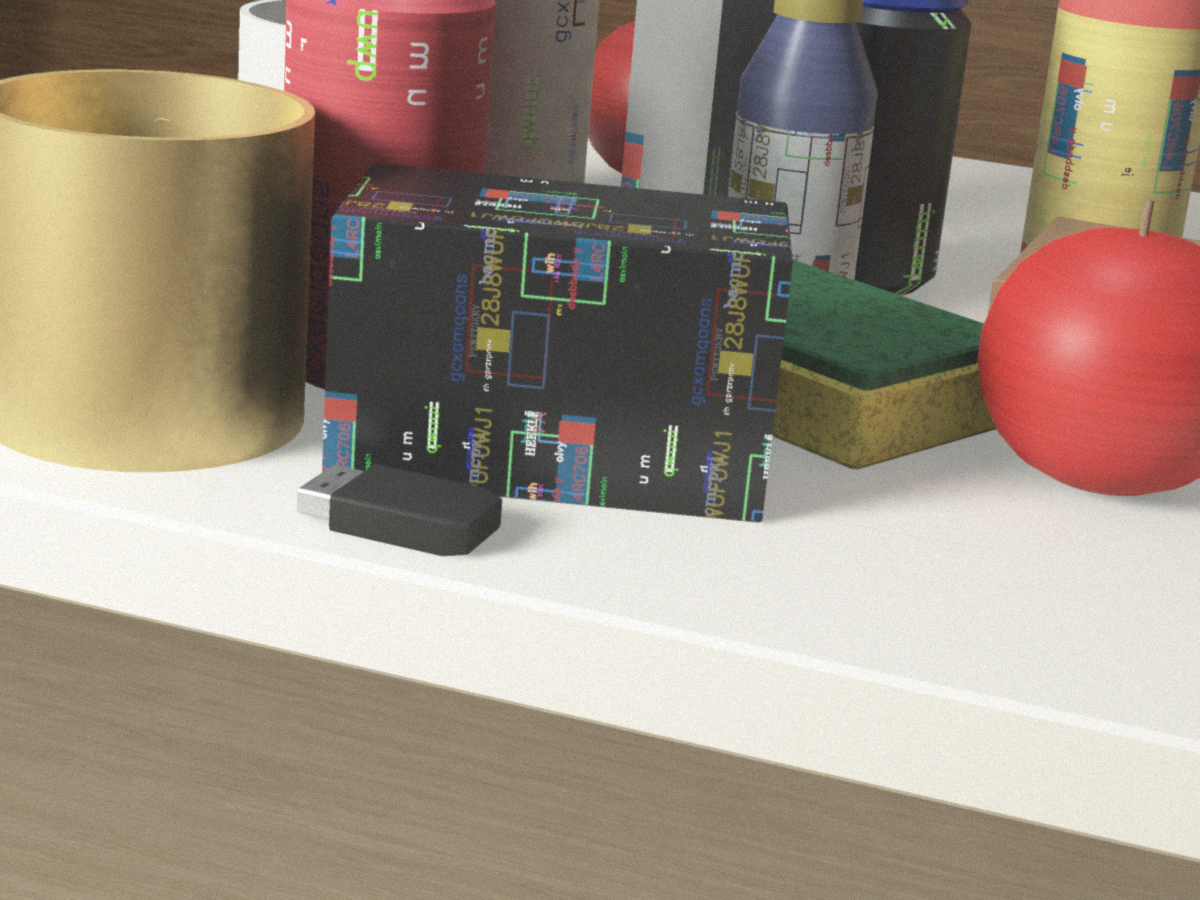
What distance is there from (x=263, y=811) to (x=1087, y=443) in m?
1.69

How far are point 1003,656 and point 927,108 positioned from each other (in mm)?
314

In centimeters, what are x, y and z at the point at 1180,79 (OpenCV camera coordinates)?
(21.5, -13.7, 78.2)

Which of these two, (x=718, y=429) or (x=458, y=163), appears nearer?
(x=718, y=429)

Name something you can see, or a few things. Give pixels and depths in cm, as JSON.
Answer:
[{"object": "mug", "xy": [152, 268], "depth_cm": 55.0}, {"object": "plug", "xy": [402, 508], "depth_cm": 53.3}]

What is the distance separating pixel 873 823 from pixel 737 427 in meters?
1.74

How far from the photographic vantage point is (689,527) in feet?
1.85

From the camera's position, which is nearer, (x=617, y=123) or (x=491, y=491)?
(x=491, y=491)

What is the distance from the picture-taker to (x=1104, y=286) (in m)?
0.58

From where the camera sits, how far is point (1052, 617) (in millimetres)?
529

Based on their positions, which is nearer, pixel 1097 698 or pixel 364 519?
pixel 1097 698

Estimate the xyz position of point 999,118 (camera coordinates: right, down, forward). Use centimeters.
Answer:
(73.1, -60.6, 386.0)

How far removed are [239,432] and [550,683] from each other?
12.3 centimetres

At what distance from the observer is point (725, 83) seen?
79.7 cm

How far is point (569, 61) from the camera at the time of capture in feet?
2.17

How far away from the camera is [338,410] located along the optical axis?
1.860ft

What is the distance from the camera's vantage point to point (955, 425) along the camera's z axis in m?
0.64

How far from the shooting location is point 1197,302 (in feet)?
1.89
